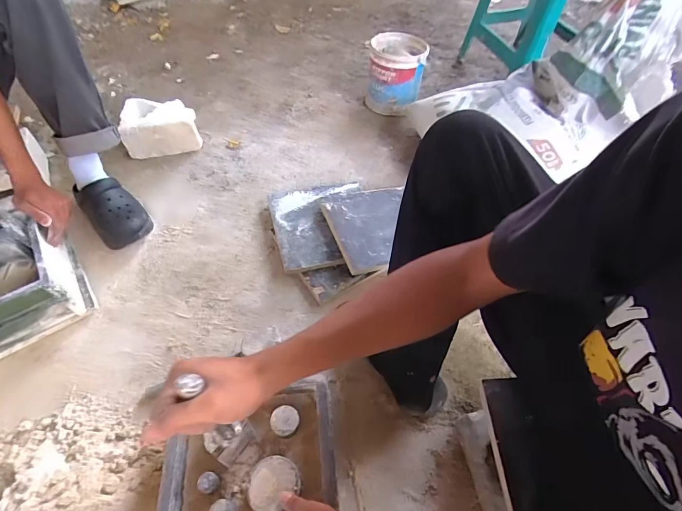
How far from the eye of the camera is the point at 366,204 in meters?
0.930

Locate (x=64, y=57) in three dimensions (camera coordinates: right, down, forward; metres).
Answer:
(-0.489, -0.350, 0.654)

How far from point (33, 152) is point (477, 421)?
4.064 ft

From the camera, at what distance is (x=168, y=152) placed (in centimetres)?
103.0

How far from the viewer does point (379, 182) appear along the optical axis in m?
1.051

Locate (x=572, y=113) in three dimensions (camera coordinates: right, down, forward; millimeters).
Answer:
(560, -345, 895)

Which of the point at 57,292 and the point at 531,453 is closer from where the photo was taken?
the point at 531,453

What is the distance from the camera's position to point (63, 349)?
2.364 feet

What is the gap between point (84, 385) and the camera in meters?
0.692

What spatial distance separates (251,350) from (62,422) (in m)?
0.337

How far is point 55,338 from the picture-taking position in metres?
0.729

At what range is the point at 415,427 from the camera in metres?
0.679

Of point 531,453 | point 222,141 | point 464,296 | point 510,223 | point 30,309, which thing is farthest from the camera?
point 222,141

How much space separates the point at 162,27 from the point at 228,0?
1.068 feet

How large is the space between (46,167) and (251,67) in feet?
2.335

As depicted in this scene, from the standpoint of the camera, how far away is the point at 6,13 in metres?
0.590

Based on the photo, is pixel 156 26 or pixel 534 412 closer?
pixel 534 412

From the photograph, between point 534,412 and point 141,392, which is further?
point 141,392

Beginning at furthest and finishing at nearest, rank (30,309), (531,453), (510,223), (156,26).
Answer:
(156,26) > (30,309) > (531,453) > (510,223)

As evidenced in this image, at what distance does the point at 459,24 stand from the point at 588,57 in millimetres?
1129

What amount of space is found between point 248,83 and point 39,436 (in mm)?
1113

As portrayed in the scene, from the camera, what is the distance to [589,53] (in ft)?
2.594

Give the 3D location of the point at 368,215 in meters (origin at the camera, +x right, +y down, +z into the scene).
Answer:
(0.066, -0.098, 0.905)
